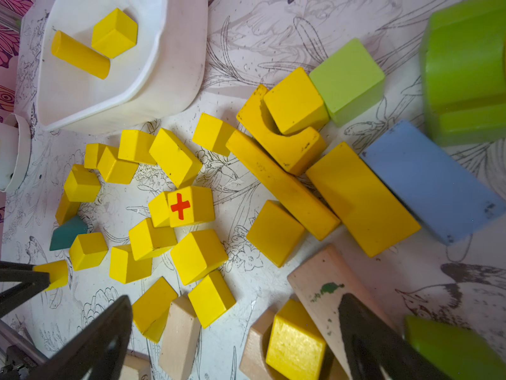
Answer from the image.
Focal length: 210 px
Question: how much do i slide the jaws over and up or down so they're lined up on the yellow block near (295, 349)
Give it in cm. Number only. Count left and up as positive.
Answer: -3, -5

Question: Left or right: where is the blue block near (429, 181) relative to the jaws?
Answer: right

Question: Lateral offset, tool tip to the red cross near (177, 206)? Give it in cm. Number only. Use signs: + is left.
Answer: +5

Question: How much approach distance remains between the fingertips and the yellow block near (295, 349)? Give it in cm. Number only.
Answer: 1

